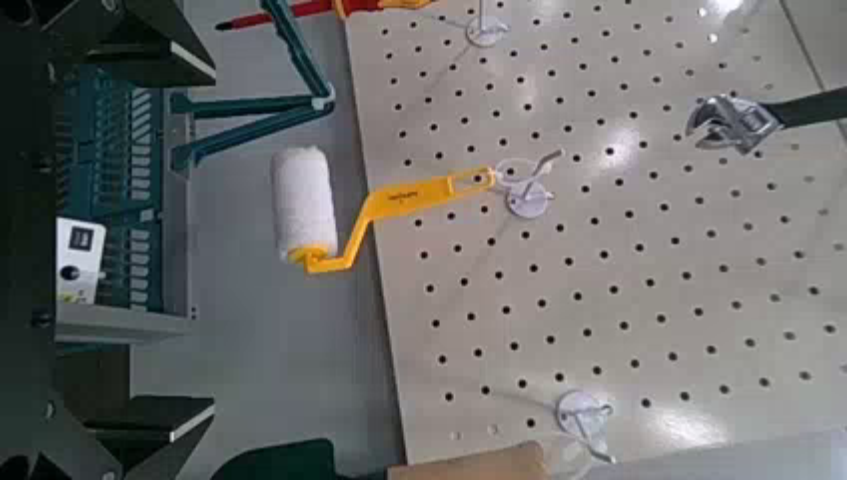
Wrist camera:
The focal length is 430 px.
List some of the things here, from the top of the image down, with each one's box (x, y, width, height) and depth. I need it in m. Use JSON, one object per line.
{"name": "white pegboard", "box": [348, 0, 499, 462], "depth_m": 0.335}
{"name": "teal plastic crate", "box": [54, 66, 110, 246], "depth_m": 0.323}
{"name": "yellow paint roller", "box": [272, 148, 223, 126], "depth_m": 0.287}
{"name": "white hook", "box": [495, 148, 70, 70], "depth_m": 0.365}
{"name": "white control box", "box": [56, 218, 50, 86], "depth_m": 0.270}

